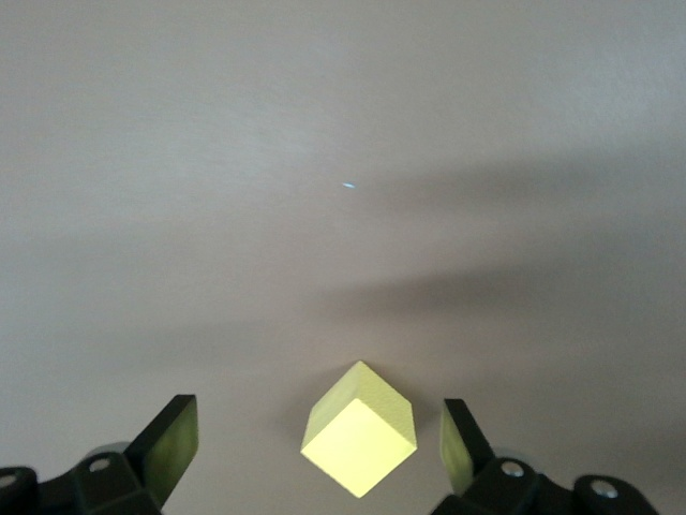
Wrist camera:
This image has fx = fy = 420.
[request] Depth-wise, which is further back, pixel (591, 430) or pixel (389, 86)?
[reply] pixel (591, 430)
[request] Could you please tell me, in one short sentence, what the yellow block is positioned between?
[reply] The yellow block is between the two black gripper fingers.
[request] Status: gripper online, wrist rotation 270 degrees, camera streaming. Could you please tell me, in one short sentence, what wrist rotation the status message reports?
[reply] The reported wrist rotation is 270 degrees.
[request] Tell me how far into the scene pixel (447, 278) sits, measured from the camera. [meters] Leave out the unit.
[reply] 0.331
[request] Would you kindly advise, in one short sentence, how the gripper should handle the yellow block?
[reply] Line the fingers up with two opposite faces of the block, then close gently so it doesn't twist or slip.
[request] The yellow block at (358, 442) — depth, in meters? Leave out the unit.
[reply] 0.303
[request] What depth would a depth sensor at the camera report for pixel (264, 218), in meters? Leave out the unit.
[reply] 0.329
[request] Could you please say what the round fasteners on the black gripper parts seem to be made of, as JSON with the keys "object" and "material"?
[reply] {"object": "round fasteners", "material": "metal"}
